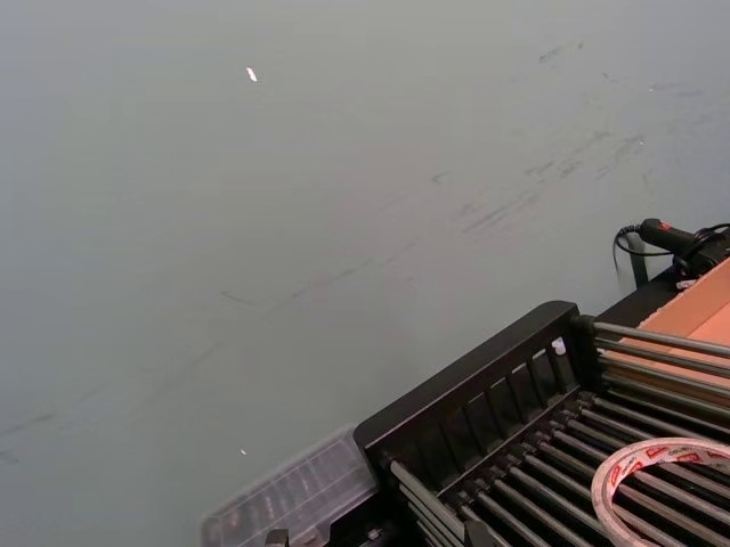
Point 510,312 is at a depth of 55 centimetres.
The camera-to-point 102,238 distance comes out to 37 centimetres.
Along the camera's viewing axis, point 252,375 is 45 centimetres out.
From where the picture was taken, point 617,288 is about 62 centimetres away.
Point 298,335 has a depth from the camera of 45 centimetres.
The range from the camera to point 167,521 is 46 centimetres.
